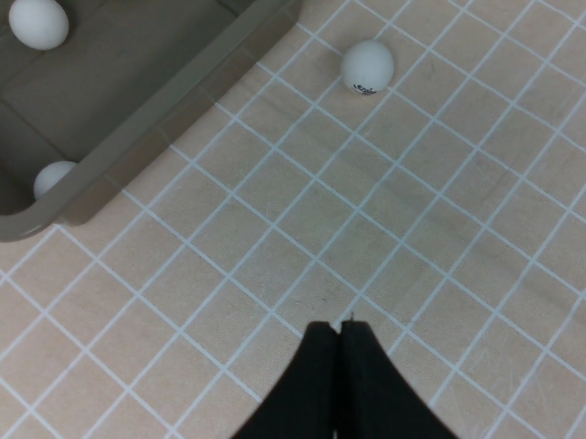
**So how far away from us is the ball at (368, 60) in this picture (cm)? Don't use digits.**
Thirty-nine centimetres

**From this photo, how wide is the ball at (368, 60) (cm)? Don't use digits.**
Four centimetres

